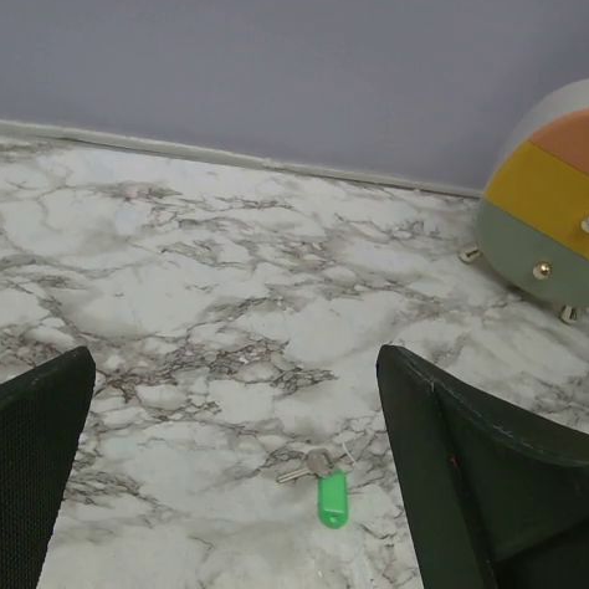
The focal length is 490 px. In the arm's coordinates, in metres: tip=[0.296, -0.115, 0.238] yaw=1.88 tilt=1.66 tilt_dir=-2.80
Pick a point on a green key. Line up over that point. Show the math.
Green key: at (333, 492)
Spot straight below the gripper: (135, 573)
Offset right in the image ≈ 0.140 m
Offset up in the image ≈ 0.066 m
Image right, in the arm's axes = (cos(yaw), sin(yaw)) = (cos(1.88), sin(1.88)) = (-0.304, 0.953)
Image up, in the arm's axes = (-sin(yaw), cos(yaw)) = (-0.953, -0.304)
Move = offset right · image right + offset up · image up = 0.140 · (-0.304, 0.953) + 0.066 · (-0.953, -0.304) = (-0.105, 0.113) m
New position = tip + move = (0.296, -0.115) + (-0.105, 0.113) = (0.191, -0.002) m
Length of the move = √((-0.105)² + 0.113²) = 0.154 m
Lined up to begin with (within 0.02 m)? 0.154 ≥ 0.02, so no
